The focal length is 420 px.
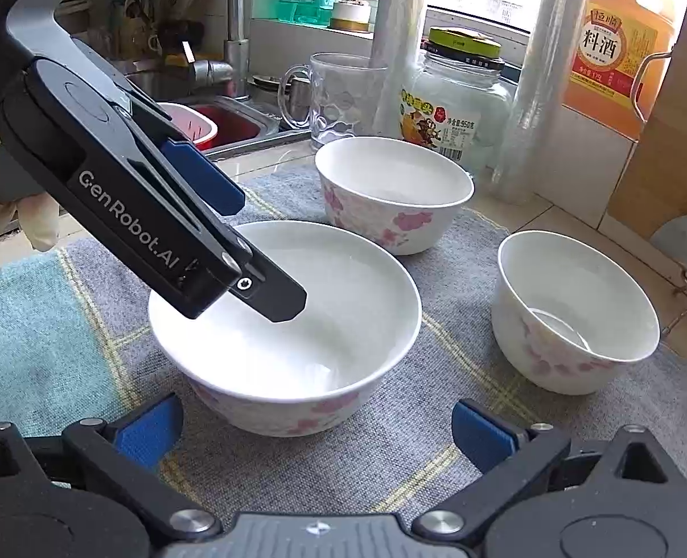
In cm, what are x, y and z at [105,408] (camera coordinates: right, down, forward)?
(-10.9, 5.9, 16.6)

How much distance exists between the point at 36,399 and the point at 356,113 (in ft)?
1.211

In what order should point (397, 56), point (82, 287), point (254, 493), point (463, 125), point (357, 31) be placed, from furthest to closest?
point (357, 31), point (397, 56), point (463, 125), point (82, 287), point (254, 493)

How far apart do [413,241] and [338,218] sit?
51 mm

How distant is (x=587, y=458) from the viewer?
7.6cm

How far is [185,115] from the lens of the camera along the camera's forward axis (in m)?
0.501

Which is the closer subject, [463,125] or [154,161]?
[154,161]

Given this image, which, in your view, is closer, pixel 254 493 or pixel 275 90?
pixel 254 493

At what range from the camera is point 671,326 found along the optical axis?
0.267 m

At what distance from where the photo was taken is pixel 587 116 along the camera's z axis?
1.188ft

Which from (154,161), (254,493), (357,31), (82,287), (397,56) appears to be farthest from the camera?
(357,31)

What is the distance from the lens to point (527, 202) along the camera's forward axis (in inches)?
15.98

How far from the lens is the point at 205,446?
16.6 cm

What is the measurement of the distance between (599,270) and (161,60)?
903mm

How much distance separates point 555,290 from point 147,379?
250mm

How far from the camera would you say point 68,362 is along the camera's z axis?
18.4 centimetres

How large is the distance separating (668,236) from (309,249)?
282 mm

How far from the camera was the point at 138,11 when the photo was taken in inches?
31.44

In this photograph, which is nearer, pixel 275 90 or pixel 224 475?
pixel 224 475

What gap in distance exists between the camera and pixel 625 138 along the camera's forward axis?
0.339 m

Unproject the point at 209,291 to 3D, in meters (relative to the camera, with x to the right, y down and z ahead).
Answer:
(-0.037, 0.003, 0.113)

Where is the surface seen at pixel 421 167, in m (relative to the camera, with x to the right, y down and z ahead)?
(0.063, -0.089, 0.326)

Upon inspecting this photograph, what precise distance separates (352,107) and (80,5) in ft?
3.836
